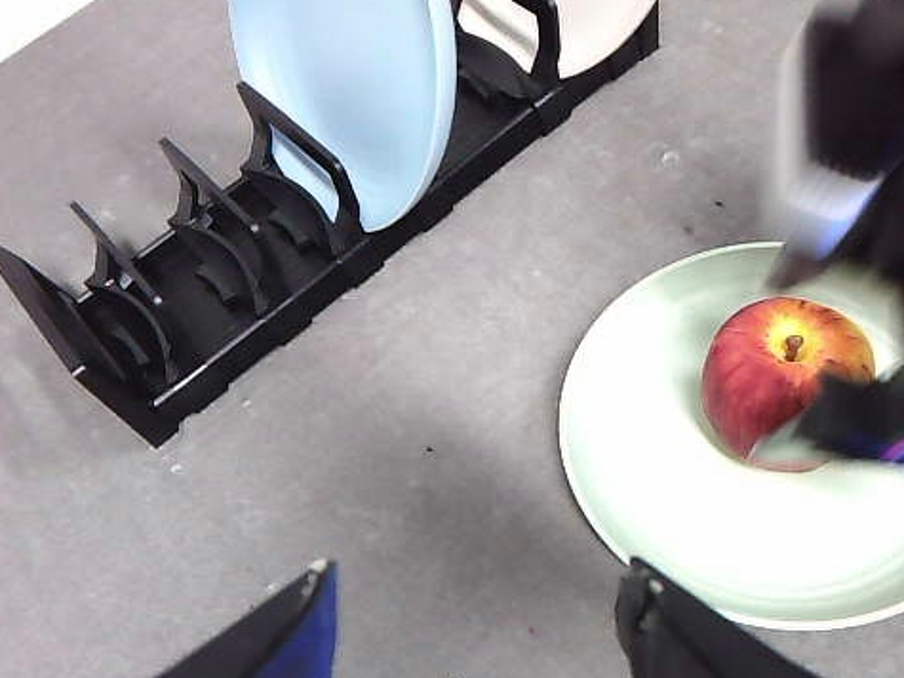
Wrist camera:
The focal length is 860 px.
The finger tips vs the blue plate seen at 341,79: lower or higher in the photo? The finger tips are lower in the photo.
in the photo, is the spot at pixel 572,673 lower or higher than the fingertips In the photo, the spot at pixel 572,673 appears lower than the fingertips.
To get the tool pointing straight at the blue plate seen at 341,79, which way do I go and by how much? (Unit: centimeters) Move the gripper 8.1 centimetres left and 7.8 centimetres up.
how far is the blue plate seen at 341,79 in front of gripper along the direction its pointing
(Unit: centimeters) Still 42.7 centimetres.
